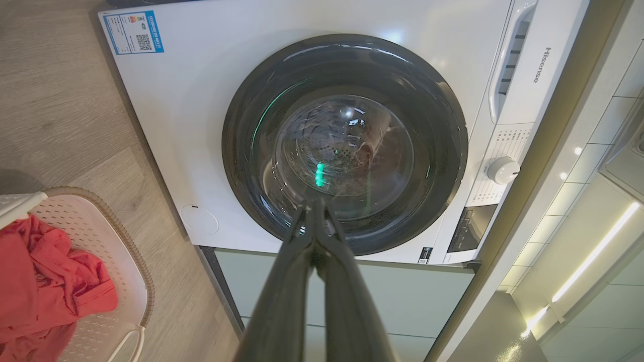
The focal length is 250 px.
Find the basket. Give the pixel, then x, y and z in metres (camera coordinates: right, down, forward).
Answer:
(105, 251), at (-0.354, 0.127, 0.391)

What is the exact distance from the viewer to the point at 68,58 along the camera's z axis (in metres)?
0.41

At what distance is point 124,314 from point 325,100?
20.46 inches

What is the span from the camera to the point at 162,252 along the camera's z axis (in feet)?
2.17

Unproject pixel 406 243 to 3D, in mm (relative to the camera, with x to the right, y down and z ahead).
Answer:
(212, 173, 613)

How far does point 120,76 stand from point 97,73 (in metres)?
0.04

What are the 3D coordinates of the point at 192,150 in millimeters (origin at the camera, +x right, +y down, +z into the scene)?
(-289, -54, 552)

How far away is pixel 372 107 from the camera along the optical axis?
458mm

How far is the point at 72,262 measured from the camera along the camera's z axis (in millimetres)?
362

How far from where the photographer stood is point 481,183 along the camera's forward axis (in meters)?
0.50

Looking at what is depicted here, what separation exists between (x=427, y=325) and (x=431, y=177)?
2.087 ft

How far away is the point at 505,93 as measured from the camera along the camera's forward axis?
40.8 centimetres

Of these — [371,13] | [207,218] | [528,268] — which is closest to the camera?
[371,13]

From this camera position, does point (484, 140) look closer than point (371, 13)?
No

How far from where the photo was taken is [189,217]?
2.225ft

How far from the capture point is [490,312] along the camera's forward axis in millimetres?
1348

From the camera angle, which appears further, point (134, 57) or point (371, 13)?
point (134, 57)

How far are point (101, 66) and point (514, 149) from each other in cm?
82.6
